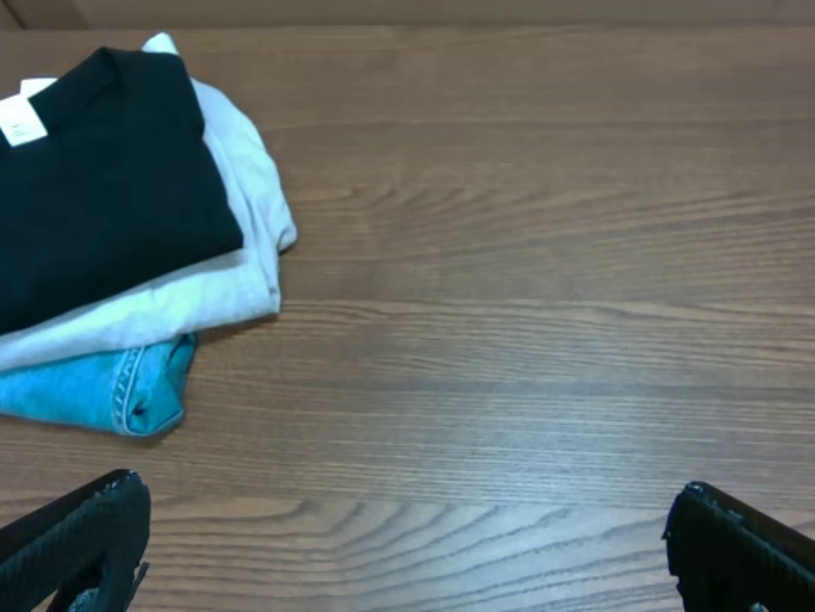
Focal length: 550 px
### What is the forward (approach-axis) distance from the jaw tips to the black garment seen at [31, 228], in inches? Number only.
11.2

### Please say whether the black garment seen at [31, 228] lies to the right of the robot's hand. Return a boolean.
False

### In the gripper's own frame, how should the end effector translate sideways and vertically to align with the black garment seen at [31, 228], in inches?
10.2 to the left / 1.7 down

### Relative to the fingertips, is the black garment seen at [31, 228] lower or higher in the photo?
Higher

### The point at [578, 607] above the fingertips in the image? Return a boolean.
False

